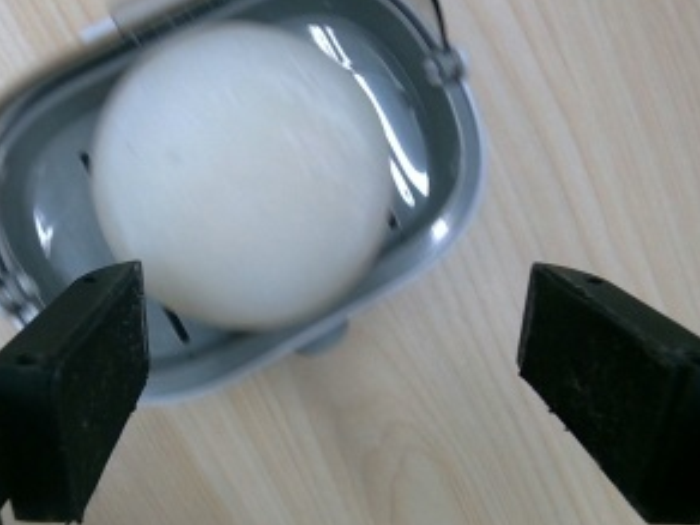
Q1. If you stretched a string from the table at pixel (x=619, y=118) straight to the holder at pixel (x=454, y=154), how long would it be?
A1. The distance separating the table at pixel (x=619, y=118) and the holder at pixel (x=454, y=154) is roughly 7.1 cm.

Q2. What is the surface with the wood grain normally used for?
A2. It is normally used as a flat surface to put things on.

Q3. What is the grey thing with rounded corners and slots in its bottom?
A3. A shallow grey tray or basket

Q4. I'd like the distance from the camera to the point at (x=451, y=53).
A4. From where the picture was taken, the point at (x=451, y=53) is about 18.6 cm away.

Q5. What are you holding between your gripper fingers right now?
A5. Nothing

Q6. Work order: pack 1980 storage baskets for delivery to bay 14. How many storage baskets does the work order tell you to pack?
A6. The work order says to pack 1980 storage baskets.

